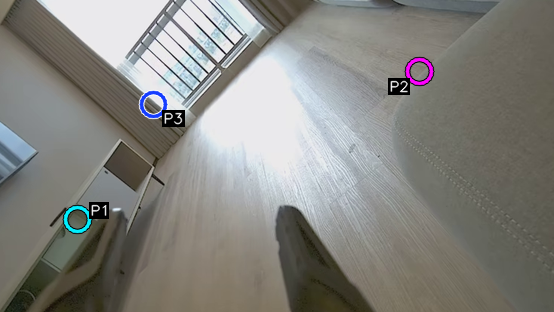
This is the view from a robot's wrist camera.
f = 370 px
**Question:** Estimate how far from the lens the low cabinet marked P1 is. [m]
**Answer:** Estimated at 1.72m.

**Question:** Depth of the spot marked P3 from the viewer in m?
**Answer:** Maybe 3.48m.

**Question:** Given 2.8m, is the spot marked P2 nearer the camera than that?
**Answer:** yes

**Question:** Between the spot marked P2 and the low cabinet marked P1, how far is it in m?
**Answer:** Straight line: 1.61m.

